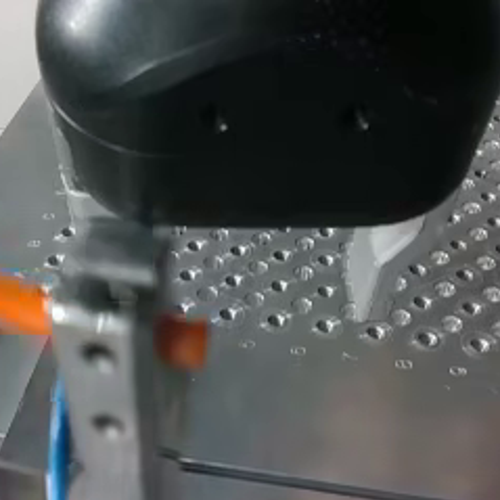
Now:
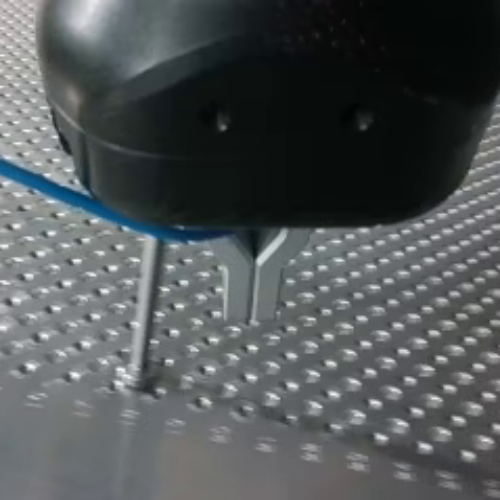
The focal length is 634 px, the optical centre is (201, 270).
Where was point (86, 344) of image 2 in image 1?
out of view
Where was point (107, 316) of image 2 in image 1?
out of view
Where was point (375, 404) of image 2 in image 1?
out of view
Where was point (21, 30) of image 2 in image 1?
out of view
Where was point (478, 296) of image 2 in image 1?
out of view
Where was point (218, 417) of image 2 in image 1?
out of view
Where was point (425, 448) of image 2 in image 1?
out of view
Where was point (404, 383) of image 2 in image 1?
out of view
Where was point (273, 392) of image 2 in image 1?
out of view
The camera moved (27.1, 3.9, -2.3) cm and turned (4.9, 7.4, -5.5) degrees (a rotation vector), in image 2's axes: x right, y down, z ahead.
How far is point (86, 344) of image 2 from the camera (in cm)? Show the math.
In image 1: out of view, so can't triangulate
Estimated depth ~ 30.8 cm
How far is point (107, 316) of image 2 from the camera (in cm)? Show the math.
In image 1: out of view, so can't triangulate
Estimated depth ~ 32.3 cm
